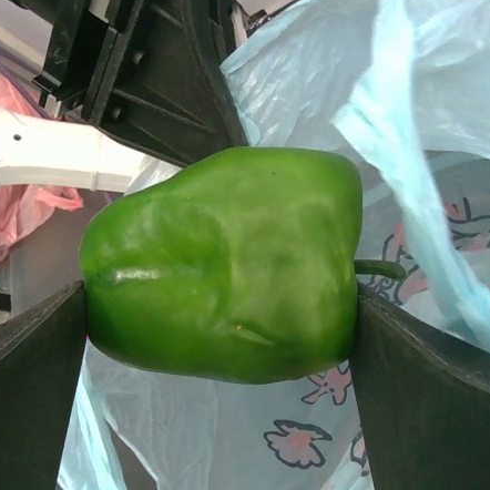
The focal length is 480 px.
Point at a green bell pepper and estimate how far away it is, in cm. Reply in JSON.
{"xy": [217, 252], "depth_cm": 12.4}
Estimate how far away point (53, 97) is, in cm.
19.8
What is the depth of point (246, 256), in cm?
12.2
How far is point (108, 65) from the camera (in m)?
0.200
